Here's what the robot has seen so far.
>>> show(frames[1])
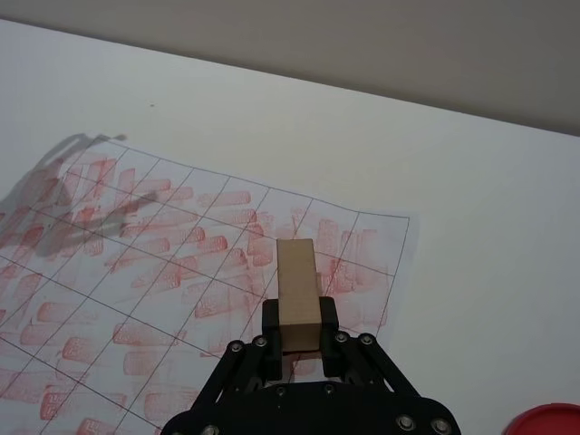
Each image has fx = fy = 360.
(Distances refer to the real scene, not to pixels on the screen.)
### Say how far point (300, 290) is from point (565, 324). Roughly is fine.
roughly 137 mm

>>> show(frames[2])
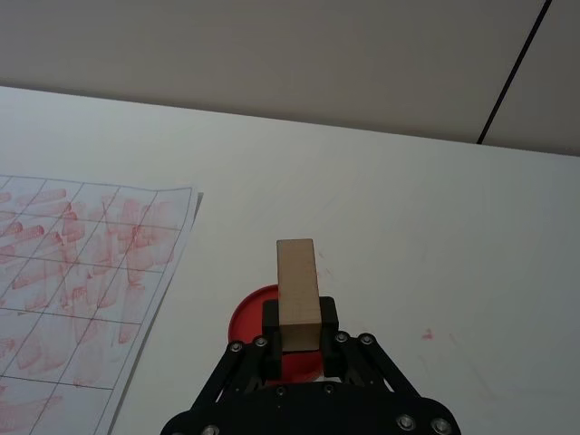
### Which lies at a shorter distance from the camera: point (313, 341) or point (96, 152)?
point (313, 341)

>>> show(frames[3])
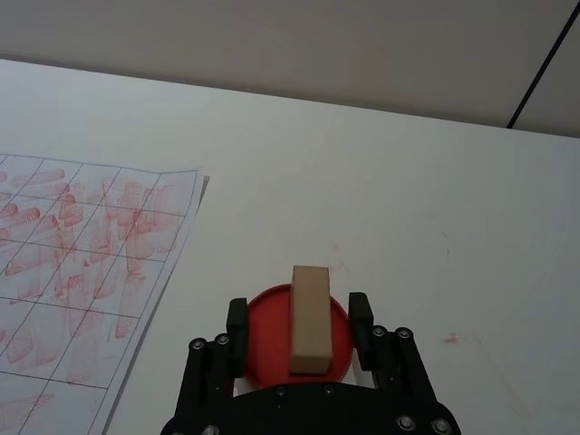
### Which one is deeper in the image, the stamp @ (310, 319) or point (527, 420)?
point (527, 420)

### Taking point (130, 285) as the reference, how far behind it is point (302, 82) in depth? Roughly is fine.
roughly 105 mm

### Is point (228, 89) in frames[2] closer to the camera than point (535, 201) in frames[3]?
nope

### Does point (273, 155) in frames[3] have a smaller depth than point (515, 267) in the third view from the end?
nope

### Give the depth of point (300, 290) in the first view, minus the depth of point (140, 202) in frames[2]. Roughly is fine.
-130 mm

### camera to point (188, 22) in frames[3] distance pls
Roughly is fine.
roughly 312 mm

